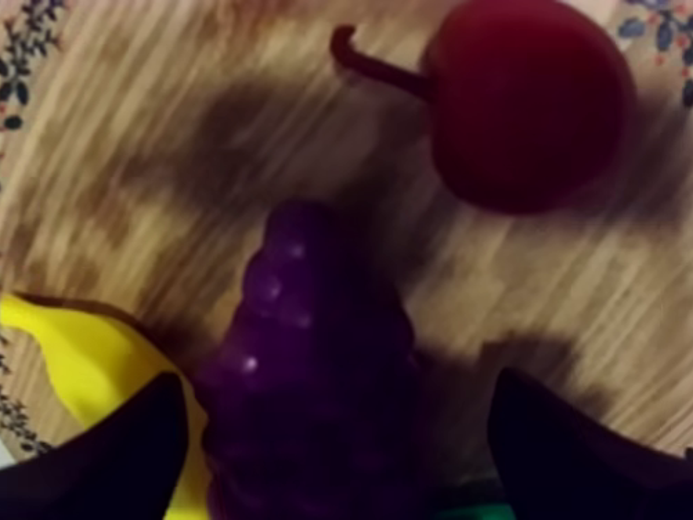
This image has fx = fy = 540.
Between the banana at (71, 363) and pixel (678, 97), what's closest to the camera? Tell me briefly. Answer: Pixel (678, 97) is in front.
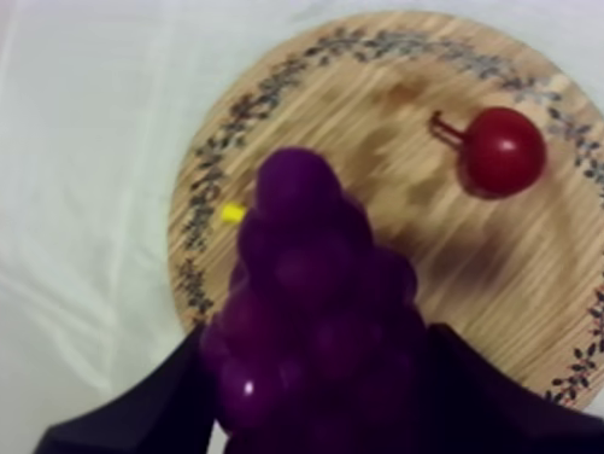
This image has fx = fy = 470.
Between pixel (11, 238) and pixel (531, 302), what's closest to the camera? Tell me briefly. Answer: Pixel (531, 302) is in front.
